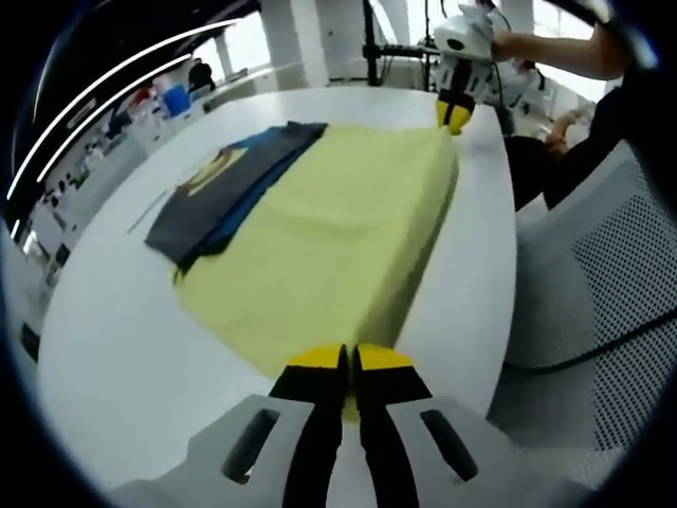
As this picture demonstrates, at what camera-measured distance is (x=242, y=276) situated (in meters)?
0.191

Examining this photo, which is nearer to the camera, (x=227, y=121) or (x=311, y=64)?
(x=227, y=121)

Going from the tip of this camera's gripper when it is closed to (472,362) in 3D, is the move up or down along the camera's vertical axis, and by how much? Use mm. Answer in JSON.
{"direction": "down", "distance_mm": 30}

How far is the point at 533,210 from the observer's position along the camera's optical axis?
0.213 meters

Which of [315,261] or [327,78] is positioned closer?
[315,261]

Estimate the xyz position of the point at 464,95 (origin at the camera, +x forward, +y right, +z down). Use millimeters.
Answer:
(231, 166, -219)

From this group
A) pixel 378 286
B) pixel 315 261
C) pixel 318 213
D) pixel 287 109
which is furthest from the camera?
pixel 287 109

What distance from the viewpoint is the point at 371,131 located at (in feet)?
1.109

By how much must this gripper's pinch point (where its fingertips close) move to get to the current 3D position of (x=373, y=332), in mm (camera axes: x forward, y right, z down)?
(20, 20, 5)

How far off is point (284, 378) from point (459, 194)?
24.4 cm

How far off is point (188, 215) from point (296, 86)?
13.907 feet

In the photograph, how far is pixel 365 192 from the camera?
241mm

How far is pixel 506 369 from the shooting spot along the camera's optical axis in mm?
129

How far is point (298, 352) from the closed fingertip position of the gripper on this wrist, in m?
0.043

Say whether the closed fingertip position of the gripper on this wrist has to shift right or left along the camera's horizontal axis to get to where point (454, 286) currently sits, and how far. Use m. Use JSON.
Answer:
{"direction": "right", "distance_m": 0.089}

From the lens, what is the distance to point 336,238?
204 mm

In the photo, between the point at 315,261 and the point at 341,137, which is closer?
the point at 315,261

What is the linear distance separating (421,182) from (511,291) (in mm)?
147

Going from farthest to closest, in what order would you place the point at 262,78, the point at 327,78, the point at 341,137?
the point at 327,78, the point at 262,78, the point at 341,137

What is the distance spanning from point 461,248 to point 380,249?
7.7 cm

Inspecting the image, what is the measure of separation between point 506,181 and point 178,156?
2.544 ft

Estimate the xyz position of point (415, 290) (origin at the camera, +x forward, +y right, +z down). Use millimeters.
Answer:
(169, 53, 32)

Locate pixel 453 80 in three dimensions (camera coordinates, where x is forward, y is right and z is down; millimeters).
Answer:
(230, 153, -245)

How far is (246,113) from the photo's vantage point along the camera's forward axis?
0.580 metres

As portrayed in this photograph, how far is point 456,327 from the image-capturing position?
5.77 inches

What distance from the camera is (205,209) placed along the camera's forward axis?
0.262m

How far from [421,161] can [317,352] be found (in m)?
0.249
